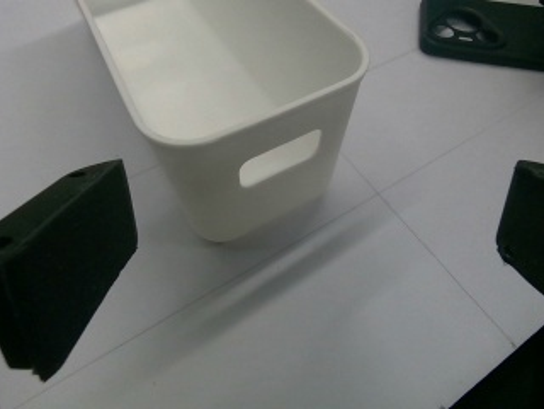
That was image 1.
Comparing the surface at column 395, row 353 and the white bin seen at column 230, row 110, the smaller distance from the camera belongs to the surface at column 395, row 353.
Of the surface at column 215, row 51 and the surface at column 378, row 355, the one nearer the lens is the surface at column 378, row 355.
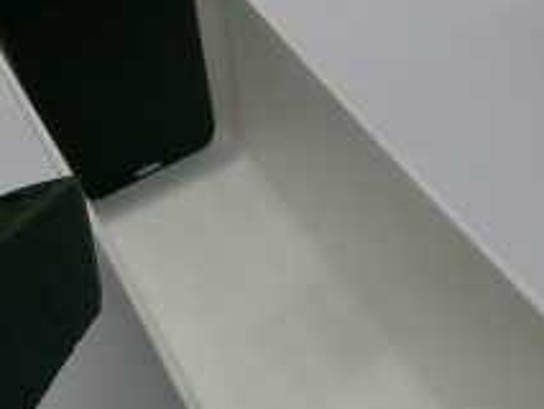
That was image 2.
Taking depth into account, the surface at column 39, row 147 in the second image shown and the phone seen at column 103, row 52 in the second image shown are 9.3 cm apart.
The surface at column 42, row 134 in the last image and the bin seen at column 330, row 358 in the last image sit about 13.9 cm from each other.
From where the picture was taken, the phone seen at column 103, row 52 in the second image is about 24.4 cm away.
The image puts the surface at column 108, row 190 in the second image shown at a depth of 28.7 cm.
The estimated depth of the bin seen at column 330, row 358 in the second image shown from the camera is 23.2 cm.
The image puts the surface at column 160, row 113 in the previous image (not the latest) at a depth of 26.3 cm.
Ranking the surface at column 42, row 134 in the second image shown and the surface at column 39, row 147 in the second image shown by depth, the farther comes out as the surface at column 39, row 147 in the second image shown.
